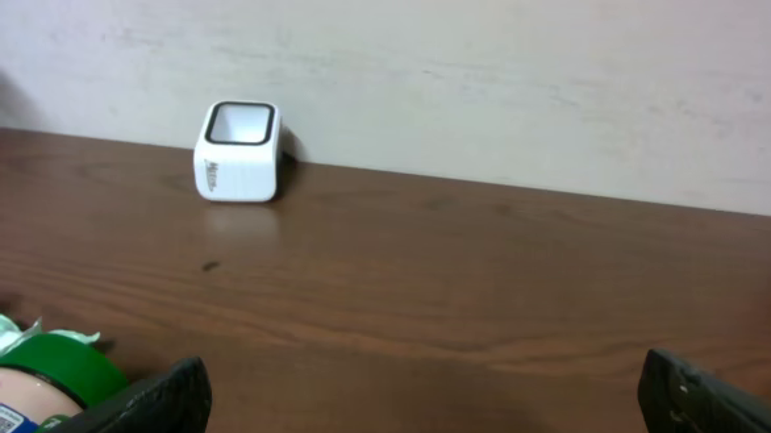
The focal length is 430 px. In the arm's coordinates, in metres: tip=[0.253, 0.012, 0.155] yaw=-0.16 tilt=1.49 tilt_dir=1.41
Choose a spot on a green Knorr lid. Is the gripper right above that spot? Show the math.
Green Knorr lid: at (50, 356)
Spot straight below the gripper: below the picture
Offset right in the picture ≈ -0.179 m
Offset up in the picture ≈ 0.089 m
Picture right, in the arm's axes = (cos(yaw), sin(yaw)) = (cos(-0.16), sin(-0.16)) = (0.987, -0.159)
Picture up, in the arm's axes = (-sin(yaw), cos(yaw)) = (0.159, 0.987)
Move = offset right * picture right + offset up * picture up = -0.179 * (0.987, -0.159) + 0.089 * (0.159, 0.987) = (-0.163, 0.116) m
New position = tip + move = (0.253, 0.012) + (-0.163, 0.116) = (0.090, 0.128) m
Length of the move = sqrt((-0.163)^2 + 0.116^2) = 0.200 m
Lined up (within 0.02 m)? 0.200 >= 0.02, so no
